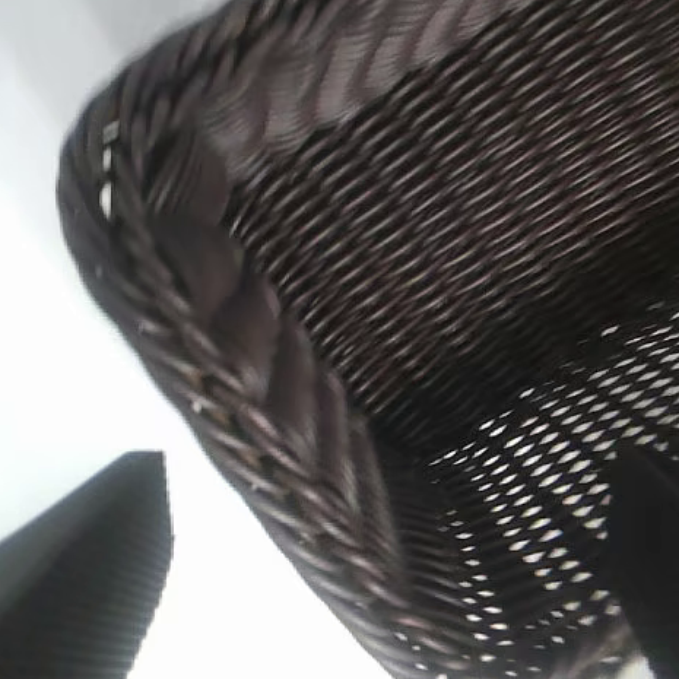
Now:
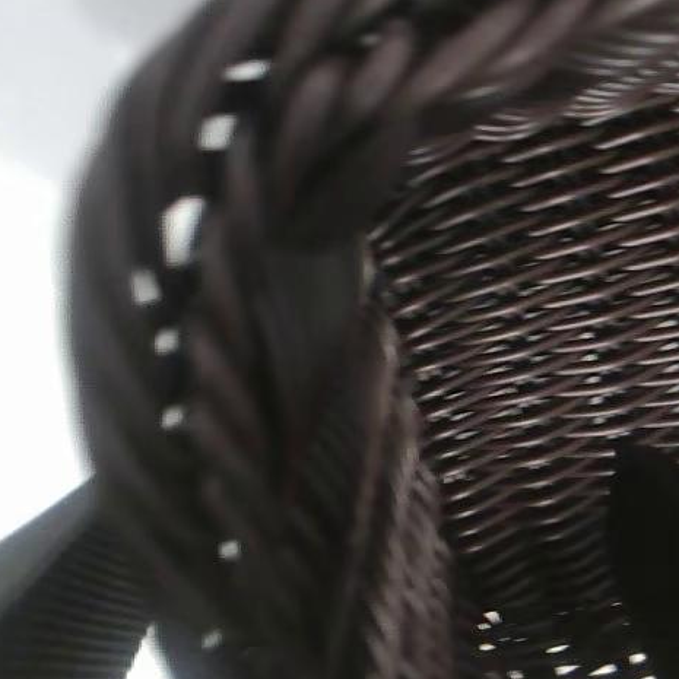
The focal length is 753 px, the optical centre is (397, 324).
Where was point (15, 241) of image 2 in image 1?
[5, 314]
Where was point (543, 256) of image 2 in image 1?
[349, 207]
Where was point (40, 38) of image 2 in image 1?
out of view
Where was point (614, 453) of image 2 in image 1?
[444, 320]
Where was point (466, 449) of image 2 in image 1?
[347, 348]
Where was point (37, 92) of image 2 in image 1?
out of view
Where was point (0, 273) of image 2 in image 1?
[1, 339]
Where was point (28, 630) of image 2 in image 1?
on the gripper
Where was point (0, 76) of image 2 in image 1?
out of view
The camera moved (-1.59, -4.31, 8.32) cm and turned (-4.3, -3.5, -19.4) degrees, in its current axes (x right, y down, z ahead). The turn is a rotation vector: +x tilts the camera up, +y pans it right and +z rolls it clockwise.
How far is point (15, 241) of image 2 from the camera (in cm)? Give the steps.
Same point in image 1: (5, 314)
Lens distortion: small
Corrected for the turn = (5, 314) rotated by (4.3, 3.5, 19.4) degrees = (92, 140)
Parallax in y = 140 − 241 = -101 px
Pixels from centre = 140 − 324 = -184 px
Depth = (focal length × move down − pixels from centre × move ahead) / parallax = (753 × (-4.31) − (-184) × 8.32) / (-101) = (-3245.43 − (-1530.88)) / (-101) = -1714.55 / (-101) = 17.0 cm
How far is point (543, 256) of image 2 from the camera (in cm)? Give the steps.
Same point in image 1: (349, 207)
Lens distortion: small
Corrected for the turn = (349, 207) rotated by (4.3, 3.5, 19.4) degrees = (446, 148)
Parallax in y = 148 − 256 = -108 px
Pixels from centre = 148 − 324 = -176 px
Depth = (focal length × move down − pixels from centre × move ahead) / parallax = (753 × (-4.31) − (-176) × 8.32) / (-108) = (-3245.43 − (-1464.32)) / (-108) = -1781.11 / (-108) = 16.5 cm
